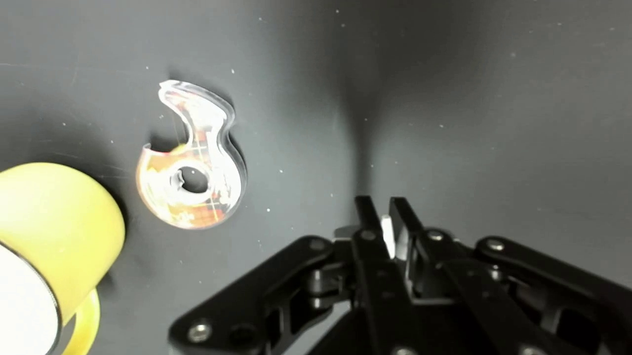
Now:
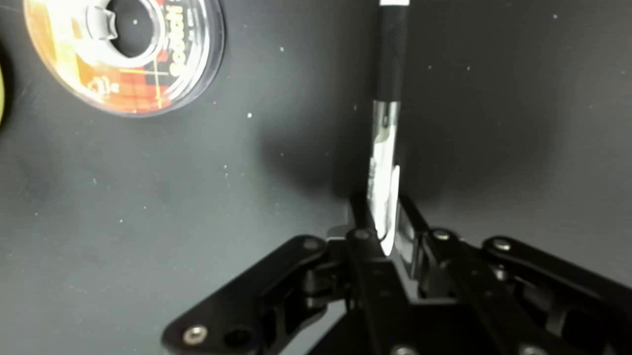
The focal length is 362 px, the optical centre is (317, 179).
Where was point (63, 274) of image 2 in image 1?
[169, 318]
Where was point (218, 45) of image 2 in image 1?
[244, 178]
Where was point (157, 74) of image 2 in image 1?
[213, 204]
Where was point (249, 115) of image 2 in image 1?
[268, 210]
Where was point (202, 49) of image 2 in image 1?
[236, 186]
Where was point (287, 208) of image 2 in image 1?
hidden
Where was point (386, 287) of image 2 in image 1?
on the gripper
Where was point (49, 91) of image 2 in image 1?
[149, 217]
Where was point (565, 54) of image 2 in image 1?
[455, 143]
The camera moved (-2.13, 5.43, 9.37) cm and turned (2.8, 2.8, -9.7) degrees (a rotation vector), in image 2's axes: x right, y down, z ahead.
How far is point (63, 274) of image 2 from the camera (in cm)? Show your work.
In image 1: (169, 318)
Lens distortion: small
Without the rotation = (169, 318) rotated by (-2.8, -2.8, 9.7) degrees = (121, 312)
Shift in x = 121 - 63 = 58 px
Pixels from centre = 121 - 317 = -196 px
Depth = (focal length * move right - pixels from centre * move ahead) / shift = (362 * (-2.13) - (-196) * 9.37) / 58 = (-771.06 - (-1836.52)) / 58 = 1065.46 / 58 = 18.4 cm
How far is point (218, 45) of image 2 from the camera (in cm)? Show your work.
In image 1: (244, 178)
Lens distortion: small
Without the rotation = (244, 178) rotated by (-2.8, -2.8, 9.7) degrees = (225, 182)
Shift in y = 182 - 45 = 137 px
Pixels from centre = 182 - 179 = 3 px
Depth = (focal length * move down - pixels from centre * move ahead) / shift = (362 * 5.43 - 3 * 9.37) / 137 = (1965.66 - 28.11) / 137 = 1937.55 / 137 = 14.1 cm
